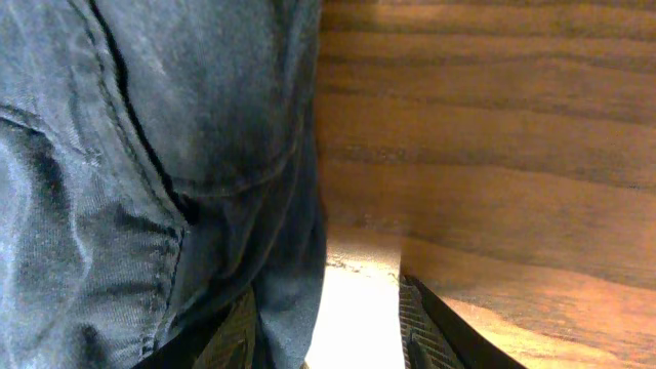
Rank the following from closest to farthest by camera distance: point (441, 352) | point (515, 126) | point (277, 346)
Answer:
point (441, 352)
point (515, 126)
point (277, 346)

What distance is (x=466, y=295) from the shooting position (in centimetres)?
9.4

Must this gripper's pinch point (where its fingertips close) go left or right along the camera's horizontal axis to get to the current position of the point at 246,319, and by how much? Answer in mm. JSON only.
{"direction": "left", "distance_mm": 20}

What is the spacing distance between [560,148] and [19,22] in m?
0.144

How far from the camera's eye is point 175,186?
0.308 ft

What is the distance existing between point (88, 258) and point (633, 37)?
0.511 ft

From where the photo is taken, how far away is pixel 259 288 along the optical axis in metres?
0.097

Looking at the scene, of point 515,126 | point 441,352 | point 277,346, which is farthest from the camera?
point 277,346

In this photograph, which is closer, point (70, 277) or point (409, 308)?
point (409, 308)

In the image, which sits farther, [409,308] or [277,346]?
[277,346]

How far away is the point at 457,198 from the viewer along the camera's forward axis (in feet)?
0.290

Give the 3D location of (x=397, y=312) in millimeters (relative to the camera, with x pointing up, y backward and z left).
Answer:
(-38, -99, -22)

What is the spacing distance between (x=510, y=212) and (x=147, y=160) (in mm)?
100

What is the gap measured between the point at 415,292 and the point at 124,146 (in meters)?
0.089

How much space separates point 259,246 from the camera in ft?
0.305

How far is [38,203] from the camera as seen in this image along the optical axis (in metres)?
0.102

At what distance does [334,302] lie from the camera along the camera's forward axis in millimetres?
101

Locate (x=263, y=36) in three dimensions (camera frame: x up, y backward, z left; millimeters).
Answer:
(35, -79, 15)

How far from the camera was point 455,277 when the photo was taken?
9.4cm

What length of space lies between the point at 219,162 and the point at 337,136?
1.28 inches

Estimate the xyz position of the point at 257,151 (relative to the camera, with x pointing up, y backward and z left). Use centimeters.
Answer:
(0.8, -8.8, 1.8)

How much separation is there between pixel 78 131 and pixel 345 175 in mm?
78

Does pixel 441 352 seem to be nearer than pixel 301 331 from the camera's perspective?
Yes

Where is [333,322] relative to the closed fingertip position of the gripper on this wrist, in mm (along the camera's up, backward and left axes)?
(-8, -8, -3)

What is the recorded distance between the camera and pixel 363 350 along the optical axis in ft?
0.340

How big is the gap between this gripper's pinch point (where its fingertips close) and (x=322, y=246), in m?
0.017
